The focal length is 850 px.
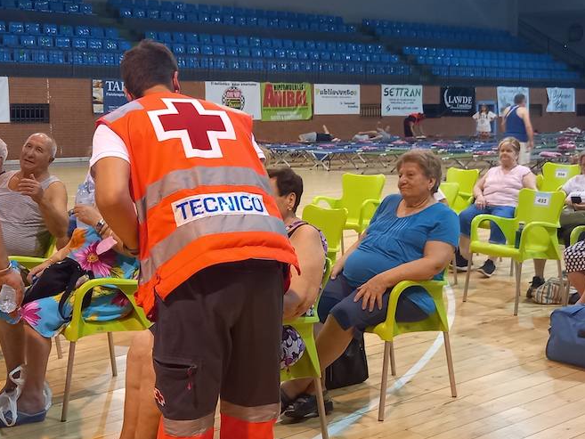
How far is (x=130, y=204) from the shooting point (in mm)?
2476

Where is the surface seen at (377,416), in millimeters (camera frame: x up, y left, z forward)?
(-926, -399, 4079)

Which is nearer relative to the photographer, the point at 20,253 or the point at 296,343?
the point at 296,343

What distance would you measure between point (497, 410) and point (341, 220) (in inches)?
58.5

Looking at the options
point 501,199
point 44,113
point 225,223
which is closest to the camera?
point 225,223

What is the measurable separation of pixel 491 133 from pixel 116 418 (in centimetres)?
1947

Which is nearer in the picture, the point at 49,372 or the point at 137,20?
the point at 49,372

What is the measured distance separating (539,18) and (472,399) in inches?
1220

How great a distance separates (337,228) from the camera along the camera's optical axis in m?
5.11

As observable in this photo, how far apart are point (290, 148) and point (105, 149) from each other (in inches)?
699

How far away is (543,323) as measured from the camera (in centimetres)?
584

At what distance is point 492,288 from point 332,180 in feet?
30.1

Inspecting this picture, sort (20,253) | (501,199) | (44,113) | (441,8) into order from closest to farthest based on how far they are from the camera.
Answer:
1. (20,253)
2. (501,199)
3. (44,113)
4. (441,8)

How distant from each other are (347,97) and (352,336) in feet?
68.3

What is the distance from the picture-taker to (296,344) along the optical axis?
3.48 meters

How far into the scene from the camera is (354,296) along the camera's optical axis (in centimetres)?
398

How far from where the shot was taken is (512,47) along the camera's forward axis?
31.4 m

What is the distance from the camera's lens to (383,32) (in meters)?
27.8

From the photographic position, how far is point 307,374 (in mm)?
3607

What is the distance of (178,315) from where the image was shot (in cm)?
241

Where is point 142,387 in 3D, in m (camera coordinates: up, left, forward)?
(-0.62, 0.55, 3.17)

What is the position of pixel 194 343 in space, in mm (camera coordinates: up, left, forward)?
(-348, 277, 2428)

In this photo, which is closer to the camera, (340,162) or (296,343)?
(296,343)
